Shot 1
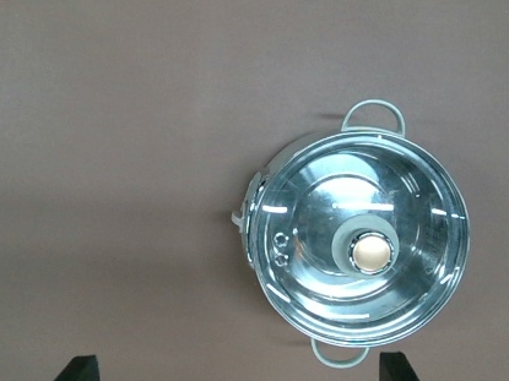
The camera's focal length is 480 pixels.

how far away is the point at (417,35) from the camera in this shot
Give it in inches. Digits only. 24.5
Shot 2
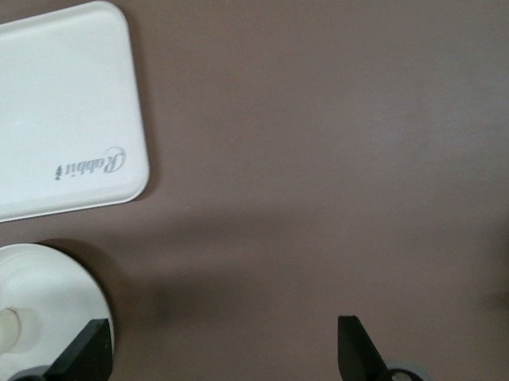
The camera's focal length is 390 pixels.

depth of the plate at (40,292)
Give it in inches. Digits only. 17.1
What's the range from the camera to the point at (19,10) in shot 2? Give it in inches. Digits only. 17.0
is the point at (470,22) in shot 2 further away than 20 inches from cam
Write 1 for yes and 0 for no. 0
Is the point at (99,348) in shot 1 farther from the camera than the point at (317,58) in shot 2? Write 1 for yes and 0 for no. 1
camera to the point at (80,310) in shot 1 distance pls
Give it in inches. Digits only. 25.9
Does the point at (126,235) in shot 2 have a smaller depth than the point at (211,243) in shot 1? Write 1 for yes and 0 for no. 1
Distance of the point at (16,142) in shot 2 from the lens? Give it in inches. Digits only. 17.1
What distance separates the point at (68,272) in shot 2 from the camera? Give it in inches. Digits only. 16.8
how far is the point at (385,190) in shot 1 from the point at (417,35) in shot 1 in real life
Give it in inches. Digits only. 8.4
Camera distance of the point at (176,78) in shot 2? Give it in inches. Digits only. 16.1
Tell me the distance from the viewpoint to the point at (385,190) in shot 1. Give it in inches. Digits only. 24.2
